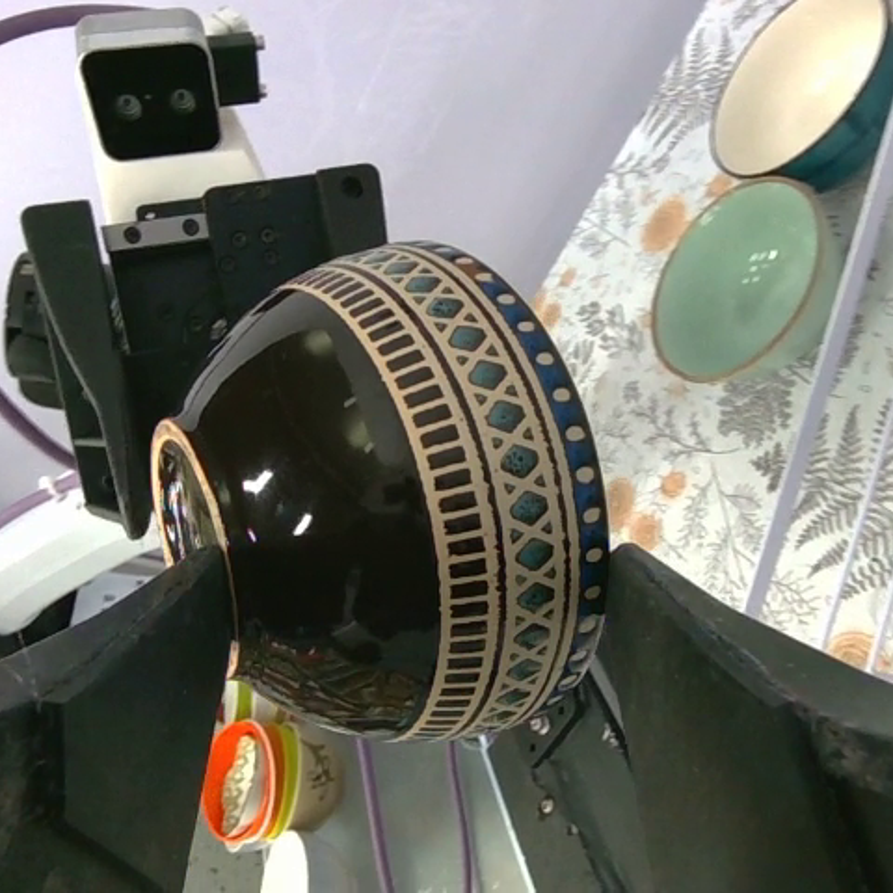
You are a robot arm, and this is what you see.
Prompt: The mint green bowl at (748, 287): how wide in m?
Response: 0.110 metres wide.

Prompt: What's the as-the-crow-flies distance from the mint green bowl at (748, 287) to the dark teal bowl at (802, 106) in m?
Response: Best guess: 0.109 metres.

